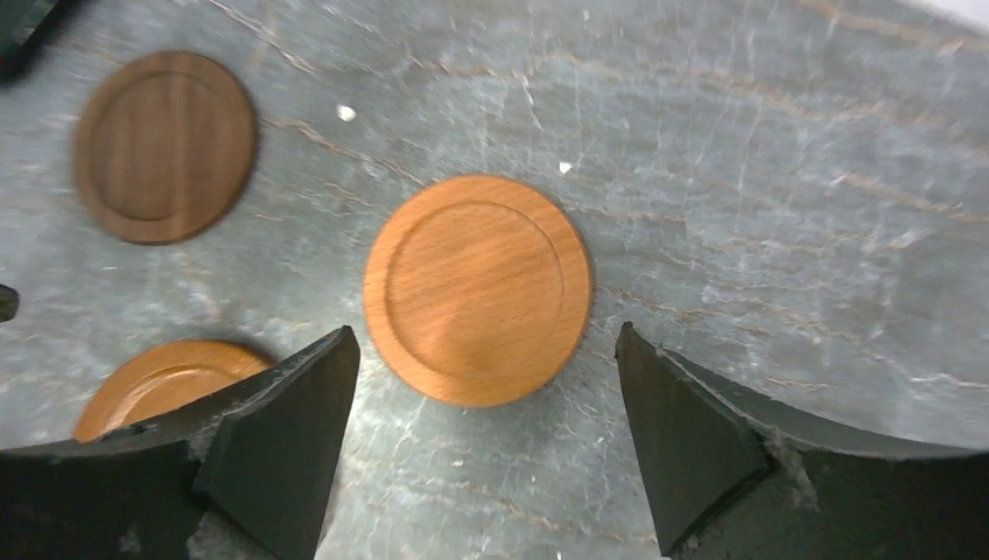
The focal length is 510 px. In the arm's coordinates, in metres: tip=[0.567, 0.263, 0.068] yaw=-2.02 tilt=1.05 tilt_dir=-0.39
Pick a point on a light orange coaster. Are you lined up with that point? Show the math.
Light orange coaster: pixel (476, 288)
Where the gripper would land, going straight down: (499, 343)
Offset right in the image: about -0.009 m
Offset up in the image: about 0.021 m
Image right, in the arm's axes = (cos(yaw), sin(yaw)) = (cos(-2.02), sin(-2.02)) = (-0.434, -0.901)
Image up, in the arm's axes = (-sin(yaw), cos(yaw)) = (0.901, -0.434)
Move = offset right * image right + offset up * image up = -0.009 * (-0.434, -0.901) + 0.021 * (0.901, -0.434) = (0.023, -0.001) m
Target = tip + move = (0.567, 0.263) + (0.023, -0.001) = (0.590, 0.262) m
Distance to move = sqrt(0.023^2 + (-0.001)^2) = 0.023 m
Lined up (within 0.02 m)? 0.023 >= 0.02, so no
